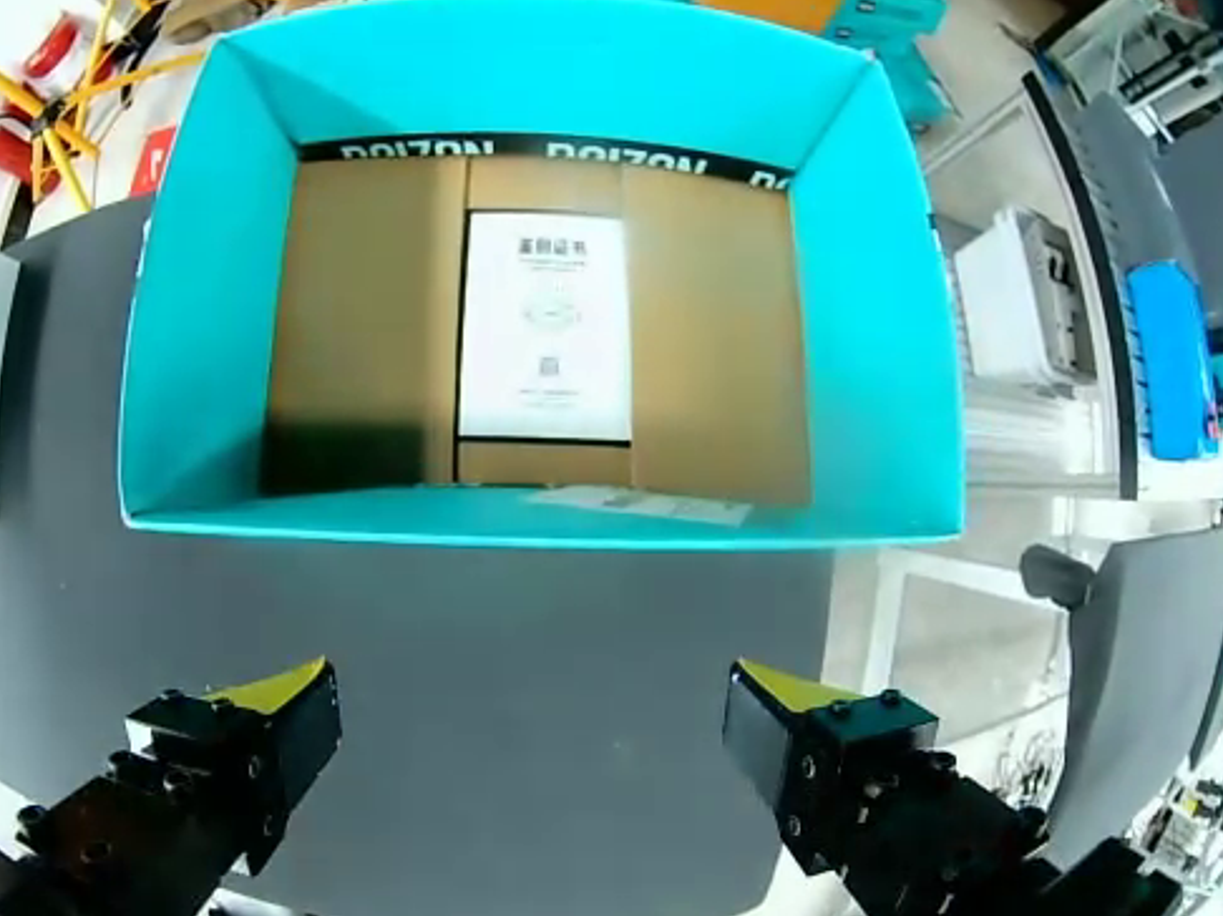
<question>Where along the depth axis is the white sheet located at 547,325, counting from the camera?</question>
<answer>13.6 inches</answer>
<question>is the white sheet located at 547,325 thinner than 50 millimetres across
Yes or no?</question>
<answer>No</answer>
